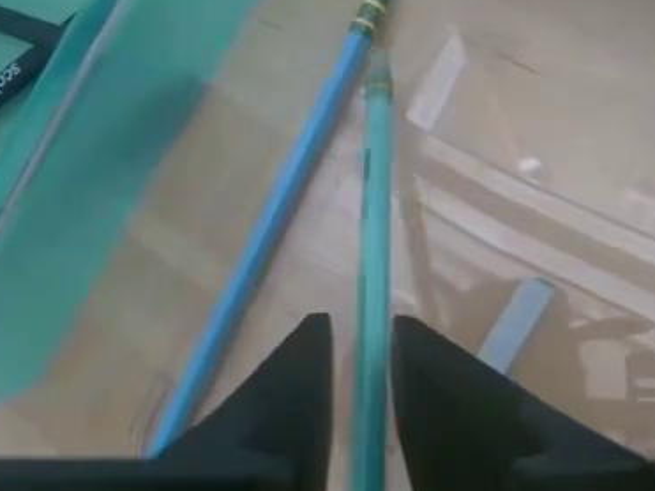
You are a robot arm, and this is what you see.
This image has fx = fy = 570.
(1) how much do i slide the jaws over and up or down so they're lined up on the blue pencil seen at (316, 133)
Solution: Left by 9 mm and up by 27 mm
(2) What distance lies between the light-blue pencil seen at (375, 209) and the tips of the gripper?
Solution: 77 mm
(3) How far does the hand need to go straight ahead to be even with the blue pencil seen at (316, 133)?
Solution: 94 mm
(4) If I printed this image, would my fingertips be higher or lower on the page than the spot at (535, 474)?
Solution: Higher
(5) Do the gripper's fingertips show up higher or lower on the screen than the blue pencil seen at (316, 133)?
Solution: Lower
